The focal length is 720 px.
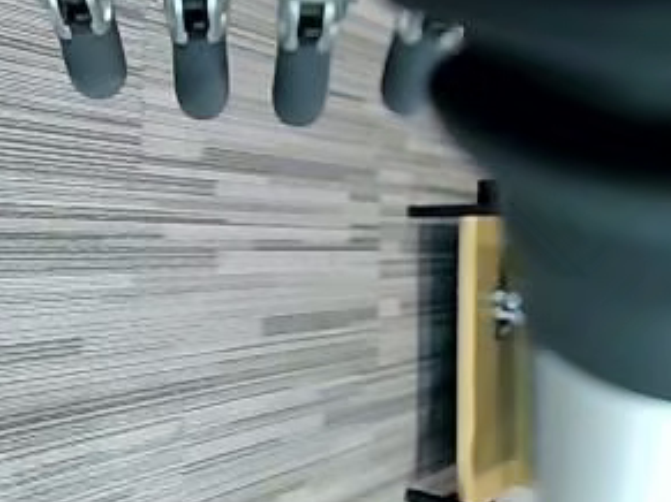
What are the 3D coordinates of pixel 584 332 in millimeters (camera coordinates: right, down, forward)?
(29, 9, 85)

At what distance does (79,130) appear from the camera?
2.521 feet

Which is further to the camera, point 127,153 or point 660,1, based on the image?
point 127,153

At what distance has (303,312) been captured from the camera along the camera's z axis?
1.080 meters

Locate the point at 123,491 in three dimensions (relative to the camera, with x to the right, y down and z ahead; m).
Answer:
(-0.247, 0.280, 0.845)

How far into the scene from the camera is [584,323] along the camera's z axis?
0.083 m

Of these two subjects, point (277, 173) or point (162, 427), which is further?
point (277, 173)

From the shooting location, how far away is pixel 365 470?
1226 mm

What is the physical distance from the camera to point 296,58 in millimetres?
151

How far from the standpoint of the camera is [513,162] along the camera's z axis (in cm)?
7.1

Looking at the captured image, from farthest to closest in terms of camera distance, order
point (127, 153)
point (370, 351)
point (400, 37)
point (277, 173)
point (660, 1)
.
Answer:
point (370, 351) > point (277, 173) > point (127, 153) > point (400, 37) > point (660, 1)

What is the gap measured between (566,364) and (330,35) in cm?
8.5

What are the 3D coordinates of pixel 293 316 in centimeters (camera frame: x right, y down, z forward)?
(-6.1, 9.8, 106.5)

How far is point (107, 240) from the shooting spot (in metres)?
0.805

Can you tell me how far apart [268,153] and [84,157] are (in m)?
0.293

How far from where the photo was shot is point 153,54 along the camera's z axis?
83.8cm

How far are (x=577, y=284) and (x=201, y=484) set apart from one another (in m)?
0.934

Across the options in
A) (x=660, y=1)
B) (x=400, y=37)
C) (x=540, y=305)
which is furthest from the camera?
(x=400, y=37)

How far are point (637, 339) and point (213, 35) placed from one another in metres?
0.117

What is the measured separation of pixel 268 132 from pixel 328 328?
0.326 m

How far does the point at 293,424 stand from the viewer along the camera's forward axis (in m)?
1.077

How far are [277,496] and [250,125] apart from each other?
533 millimetres
